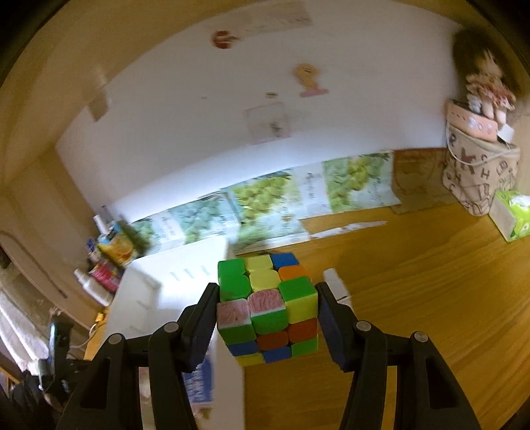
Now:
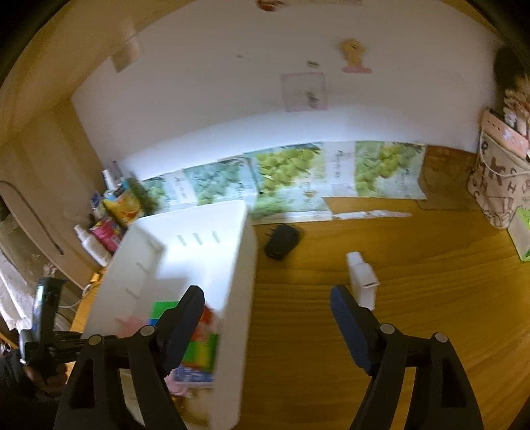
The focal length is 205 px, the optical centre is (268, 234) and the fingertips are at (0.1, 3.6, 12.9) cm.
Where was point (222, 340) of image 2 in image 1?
[216, 368]
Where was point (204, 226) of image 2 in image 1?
[192, 261]
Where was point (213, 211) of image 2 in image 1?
[198, 248]
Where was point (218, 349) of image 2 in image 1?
[213, 375]
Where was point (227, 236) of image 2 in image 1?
[213, 268]
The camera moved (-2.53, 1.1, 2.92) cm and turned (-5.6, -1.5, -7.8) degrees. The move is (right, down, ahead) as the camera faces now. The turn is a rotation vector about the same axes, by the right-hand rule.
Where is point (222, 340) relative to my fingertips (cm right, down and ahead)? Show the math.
In image 1: (216, 368)
Lens distortion: too large to triangulate
Depth by eye ≈ 17.4 cm
Right of the camera ≈ -4.4 cm
Down from the camera ≈ 10.2 cm
Offset = (right, down, depth) − fingertips = (-4.4, 10.2, 17.4) − (0.1, 3.6, 12.9) = (-4.5, 6.6, 4.5) cm
Would the fingertips close on that exact spot? no
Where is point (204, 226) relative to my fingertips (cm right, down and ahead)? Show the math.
In image 1: (192, 261)
Lens distortion: small
With the camera's turn undone = (192, 261) rotated by (5.6, 1.5, 7.8) degrees = (197, 231)
Parallax in x = 197 − 204 = -7 px, too small to triangulate
Depth by eye ≈ 34.6 cm
Right of the camera ≈ -11.3 cm
Down from the camera ≈ -1.4 cm
Offset = (right, down, depth) − fingertips = (-11.3, -1.4, 34.6) − (0.1, 3.6, 12.9) = (-11.4, -5.0, 21.7) cm
Would the fingertips close on that exact spot? no
